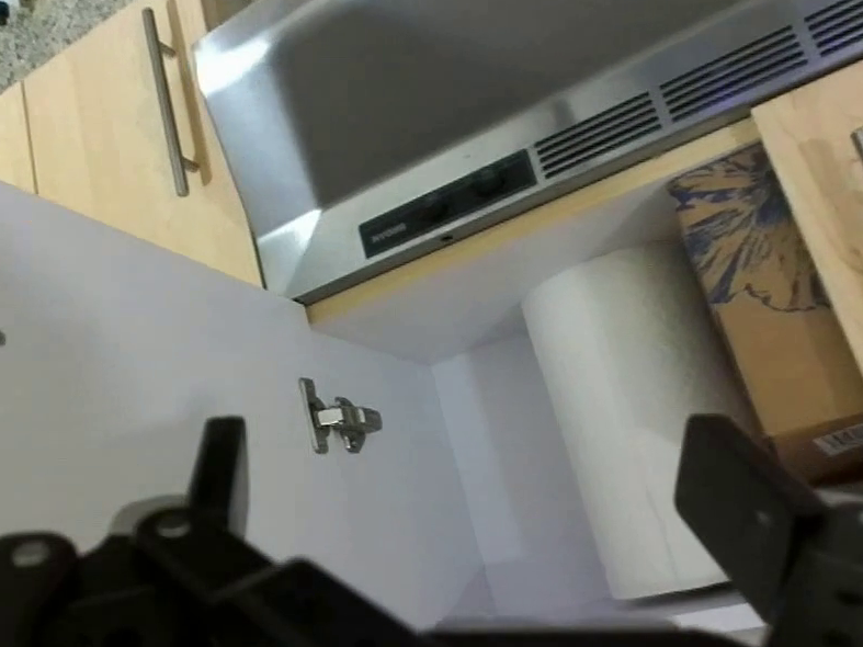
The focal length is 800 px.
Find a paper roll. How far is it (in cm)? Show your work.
Pixel: (632, 356)
Edges: (603, 257), (708, 585)
Span in the image = √((708 − 603)² + (585 − 257)²) = 344 px
Actual span ≈ 27.6 cm
Depth = focal length × actual span ÷ span in the image = 800 × 27.6 ÷ 344 = 64.2 cm
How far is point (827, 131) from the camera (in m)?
0.493
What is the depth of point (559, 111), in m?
0.574
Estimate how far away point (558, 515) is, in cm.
84.2
